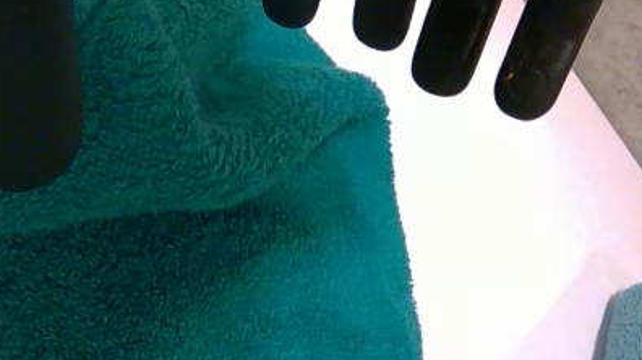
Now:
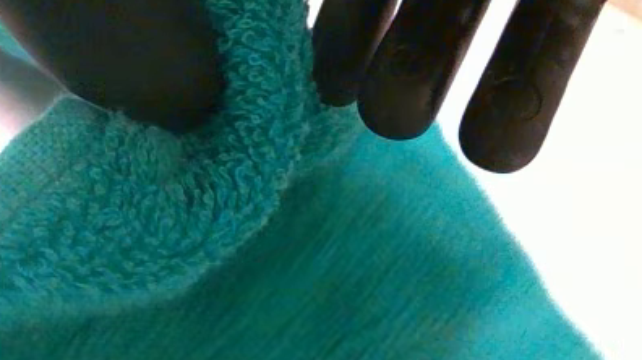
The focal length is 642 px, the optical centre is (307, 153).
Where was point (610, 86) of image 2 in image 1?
[552, 176]
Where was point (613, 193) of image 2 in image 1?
[508, 285]
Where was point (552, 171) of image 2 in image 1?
[466, 246]
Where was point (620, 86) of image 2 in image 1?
[560, 179]
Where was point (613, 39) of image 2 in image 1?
[576, 128]
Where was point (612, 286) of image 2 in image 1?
out of view
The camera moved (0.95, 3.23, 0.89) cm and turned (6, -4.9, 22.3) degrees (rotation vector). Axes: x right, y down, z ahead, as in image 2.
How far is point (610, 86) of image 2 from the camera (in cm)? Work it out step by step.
Same point in image 1: (552, 176)
Lens distortion: small
Without the rotation = (552, 176) rotated by (-6, 4.9, -22.3) degrees = (619, 135)
Disparity in y = 135 − 86 = 49 px
Pixels from centre = 135 − 153 = -18 px
Depth = (focal length × move down − pixels from centre × move ahead) ÷ disparity = (642 × 3.23 − (-18) × 0.89) ÷ 49 = (2073.66 − (-16.02)) ÷ 49 = 2089.68 ÷ 49 = 42.6 cm
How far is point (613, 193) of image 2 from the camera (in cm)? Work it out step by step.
Same point in image 1: (508, 285)
Lens distortion: small
Without the rotation = (508, 285) rotated by (-6, 4.9, -22.3) degrees = (625, 258)
Disparity in y = 258 − 193 = 65 px
Pixels from centre = 258 − 153 = 105 px
Depth = (focal length × move down − pixels from centre × move ahead) ÷ disparity = (642 × 3.23 − 105 × 0.89) ÷ 65 = (2073.66 − 93.45) ÷ 65 = 1980.21 ÷ 65 = 30.5 cm
